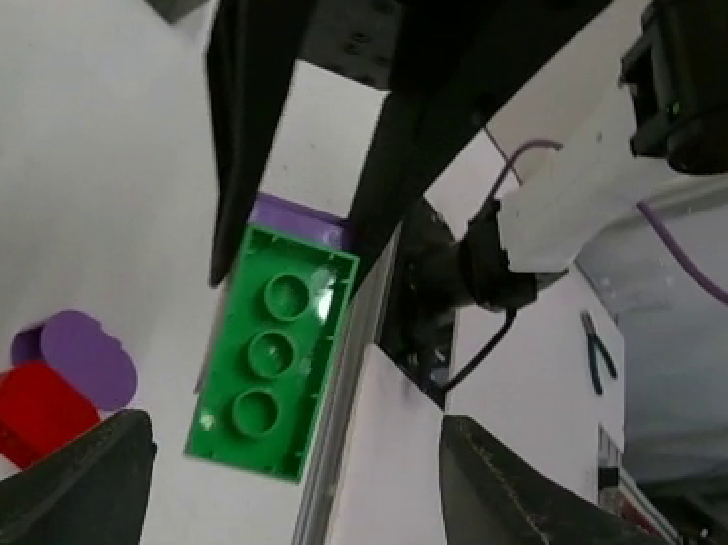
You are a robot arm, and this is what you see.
(1) When the purple block located at (69,341) is the comparison point, does the green block located at (288,298) sit farther from the camera or closer to it?
Solution: Closer
(2) is a 1 cm opening between the fingers wide enough for the green block located at (288,298)? (Y/N)
Solution: N
(3) To be placed on the green block located at (288,298), does the red block located at (26,410) have to go down or up in the frame?
Solution: Up
(4) The red block located at (26,410) is where the green block located at (288,298) needs to go. Does it have to move closer to the camera or farther from the camera?
Solution: Farther
